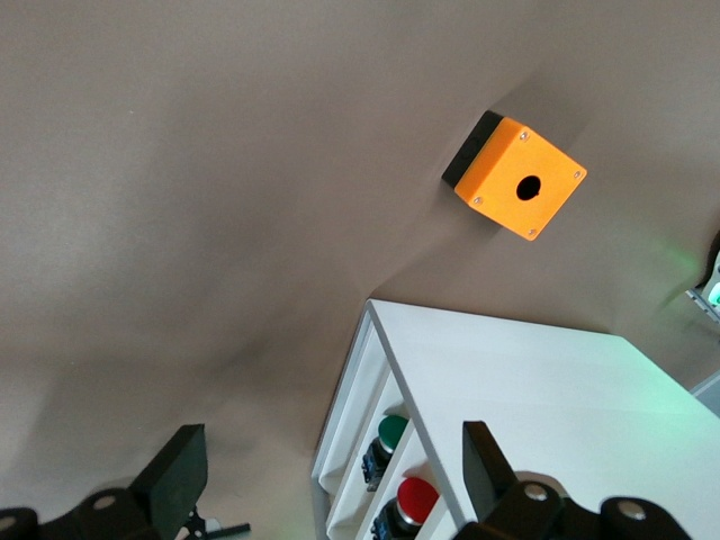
Looking at this photo, what's the depth of the spot at pixel (543, 219), in inches?
The spot at pixel (543, 219) is at a depth of 14 inches.
Depth reading at the button at pixel (415, 496), in inches?
In this image, the depth of the button at pixel (415, 496) is roughly 14 inches.
what is distance between the spot at pixel (362, 227) and the button at pixel (415, 496)
Use inches.
The Euclidean distance from the spot at pixel (362, 227) to the button at pixel (415, 496) measures 9 inches.
Depth estimate for the spot at pixel (362, 227), please. Use inches.
Relative to the camera, the spot at pixel (362, 227) sits at a depth of 16 inches.
Is the spot at pixel (135, 316) farther from the camera than the spot at pixel (252, 92), or is it the other way around?
Out of the spot at pixel (135, 316) and the spot at pixel (252, 92), the one further from the camera is the spot at pixel (135, 316).
Of the two, the spot at pixel (224, 167) and the spot at pixel (561, 222), which one is farther back?
Seen from the camera, of the spot at pixel (224, 167) and the spot at pixel (561, 222) the further one is the spot at pixel (561, 222).
